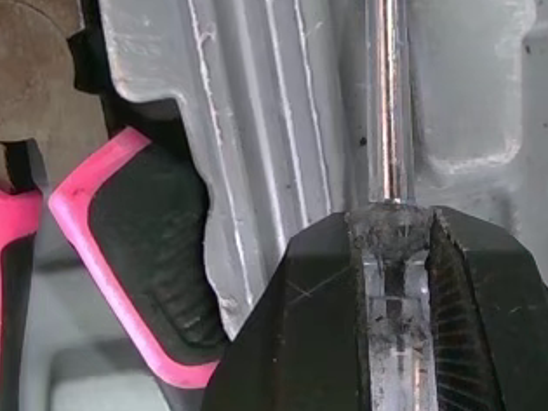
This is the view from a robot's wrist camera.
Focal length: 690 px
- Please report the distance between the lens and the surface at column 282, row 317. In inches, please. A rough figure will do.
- 3 in
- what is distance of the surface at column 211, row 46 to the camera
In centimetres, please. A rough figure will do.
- 10 cm
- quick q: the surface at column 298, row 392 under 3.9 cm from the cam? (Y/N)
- N
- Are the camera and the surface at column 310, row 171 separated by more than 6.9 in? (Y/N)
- N
